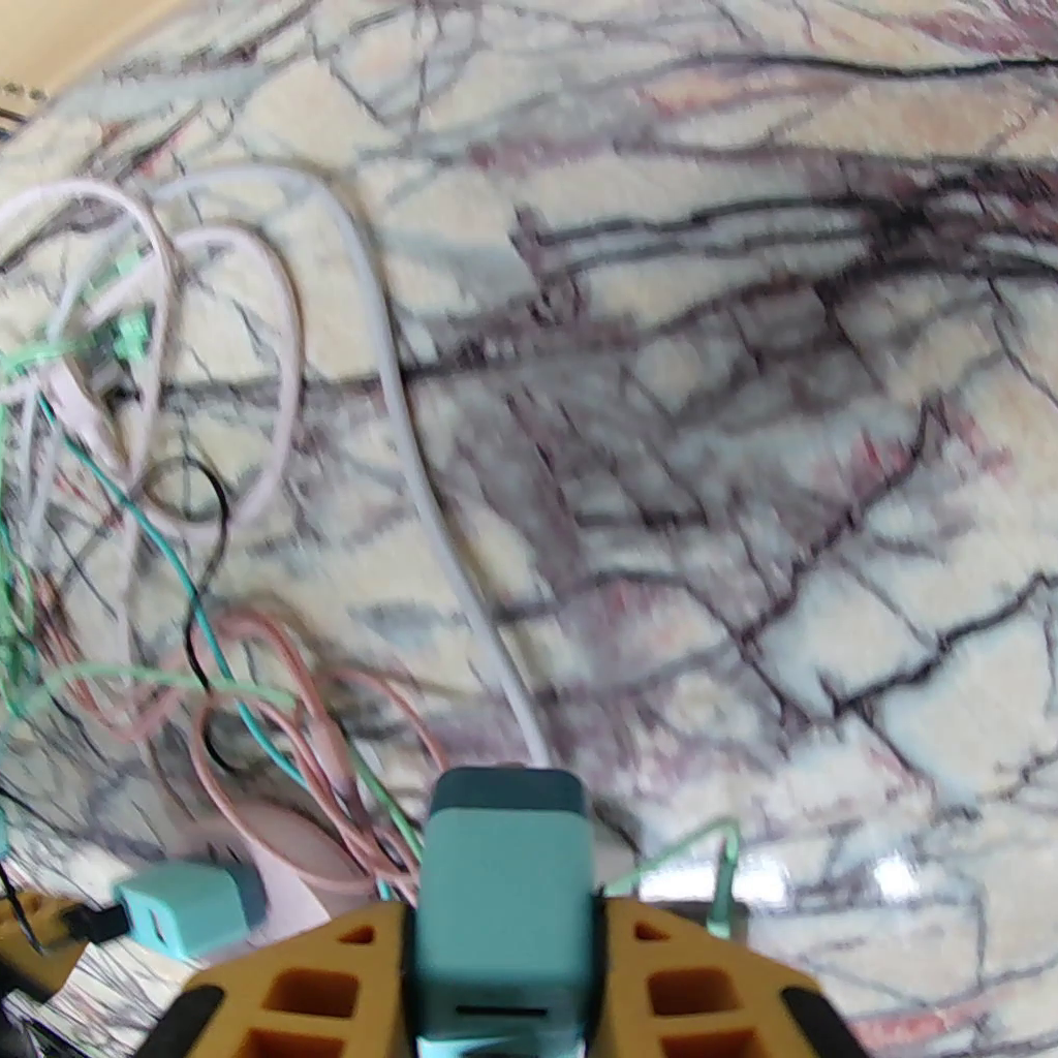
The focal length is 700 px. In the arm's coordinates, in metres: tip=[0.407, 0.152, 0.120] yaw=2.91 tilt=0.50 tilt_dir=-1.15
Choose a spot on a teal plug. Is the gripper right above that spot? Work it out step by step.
Teal plug: pixel (503, 858)
Where the gripper would land: (521, 880)
Error right in the image: about -0.003 m
Error up in the image: about 0.001 m
Image right, in the arm's axes = (cos(yaw), sin(yaw)) = (cos(2.91), sin(2.91)) = (-0.973, 0.230)
Image up, in the arm's axes = (-sin(yaw), cos(yaw)) = (-0.230, -0.973)
Move = error right * image right + error up * image up = -0.003 * (-0.973, 0.230) + 0.001 * (-0.230, -0.973) = (0.003, -0.002) m
New position = tip + move = (0.407, 0.152) + (0.003, -0.002) = (0.410, 0.150) m
Length of the move = sqrt(0.003^2 + (-0.002)^2) = 0.004 m
Lined up (within 0.02 m)? 0.004 < 0.02, so yes
